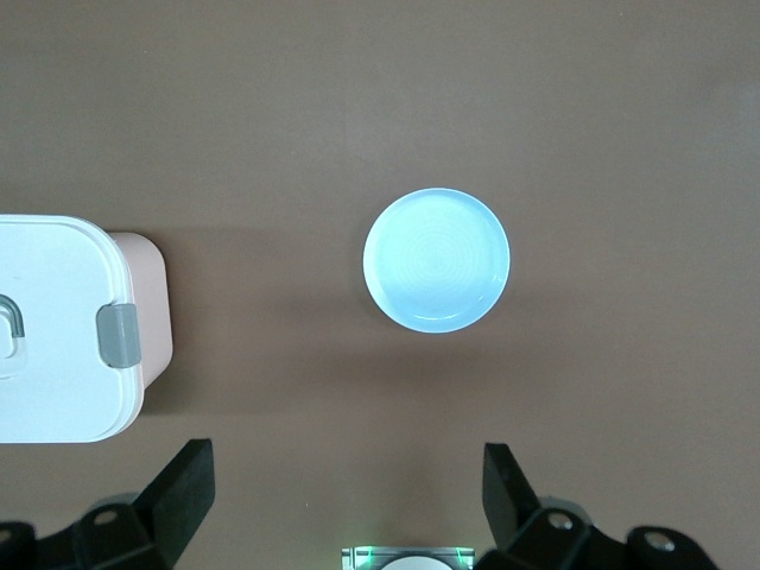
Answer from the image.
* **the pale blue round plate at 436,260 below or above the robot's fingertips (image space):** Above.
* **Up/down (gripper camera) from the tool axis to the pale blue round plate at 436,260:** Up.
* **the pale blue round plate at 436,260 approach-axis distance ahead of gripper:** 17.1 inches.
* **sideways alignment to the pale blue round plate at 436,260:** Right by 3.3 inches.
